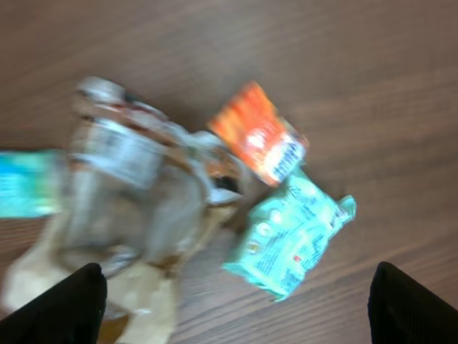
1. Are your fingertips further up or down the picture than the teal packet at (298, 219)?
The fingertips are further down in the picture.
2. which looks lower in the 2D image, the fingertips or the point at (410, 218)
In the 2D image, the fingertips appear lower than the point at (410, 218).
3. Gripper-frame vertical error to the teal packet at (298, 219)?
Go 0.082 m down.
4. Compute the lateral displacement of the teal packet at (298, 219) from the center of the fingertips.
That's 0.068 m right.
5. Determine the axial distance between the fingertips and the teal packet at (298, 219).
Estimated 0.153 m.
